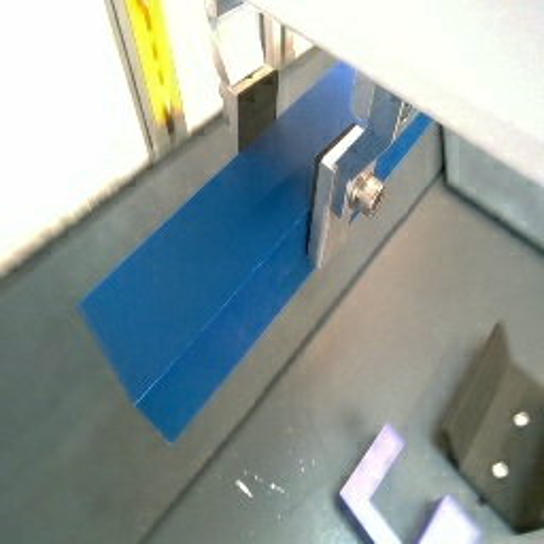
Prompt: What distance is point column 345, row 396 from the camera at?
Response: 35.7 cm

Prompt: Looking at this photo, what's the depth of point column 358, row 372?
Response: 36.8 cm

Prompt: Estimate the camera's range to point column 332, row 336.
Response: 39.0 cm

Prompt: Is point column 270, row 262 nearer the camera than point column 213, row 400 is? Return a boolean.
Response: true

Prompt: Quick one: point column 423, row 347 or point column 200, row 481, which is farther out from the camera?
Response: point column 423, row 347

